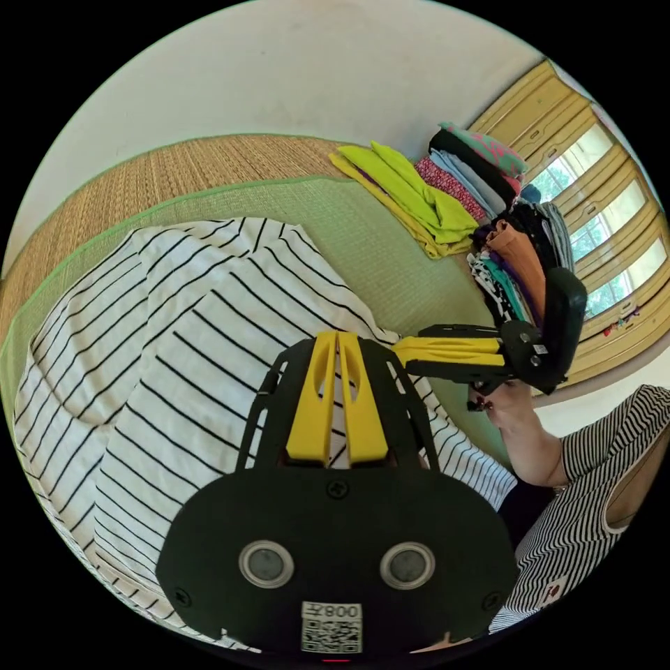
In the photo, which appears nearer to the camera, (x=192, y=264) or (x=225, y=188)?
(x=192, y=264)

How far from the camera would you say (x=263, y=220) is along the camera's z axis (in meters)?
0.215

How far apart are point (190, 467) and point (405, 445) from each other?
0.155 meters

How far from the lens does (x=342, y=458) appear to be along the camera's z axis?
0.524ft

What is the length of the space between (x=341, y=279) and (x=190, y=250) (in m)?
0.176

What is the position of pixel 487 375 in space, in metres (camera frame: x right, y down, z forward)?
(0.163, 0.037, 0.177)

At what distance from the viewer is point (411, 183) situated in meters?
0.350

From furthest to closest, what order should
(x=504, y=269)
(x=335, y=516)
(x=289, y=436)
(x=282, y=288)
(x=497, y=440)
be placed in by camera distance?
(x=504, y=269)
(x=497, y=440)
(x=282, y=288)
(x=289, y=436)
(x=335, y=516)

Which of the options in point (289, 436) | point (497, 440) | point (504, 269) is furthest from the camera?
point (504, 269)

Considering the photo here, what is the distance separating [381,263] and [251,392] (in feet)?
0.848

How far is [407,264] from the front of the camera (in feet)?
1.060

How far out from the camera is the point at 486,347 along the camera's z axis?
194 millimetres

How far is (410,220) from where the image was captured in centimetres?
36.4

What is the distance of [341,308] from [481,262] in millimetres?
513

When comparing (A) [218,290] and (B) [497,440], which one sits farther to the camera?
(B) [497,440]

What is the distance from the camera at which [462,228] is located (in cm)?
40.6

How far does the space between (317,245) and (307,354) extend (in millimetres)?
201

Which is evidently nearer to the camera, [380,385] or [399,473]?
[399,473]

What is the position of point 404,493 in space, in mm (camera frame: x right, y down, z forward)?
(19, 44, 45)

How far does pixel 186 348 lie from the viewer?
5.34 inches

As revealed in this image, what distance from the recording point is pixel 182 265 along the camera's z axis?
0.153 meters

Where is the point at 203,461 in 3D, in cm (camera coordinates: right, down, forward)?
(-10.3, 9.1, 11.3)

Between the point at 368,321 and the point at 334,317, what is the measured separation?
0.042m
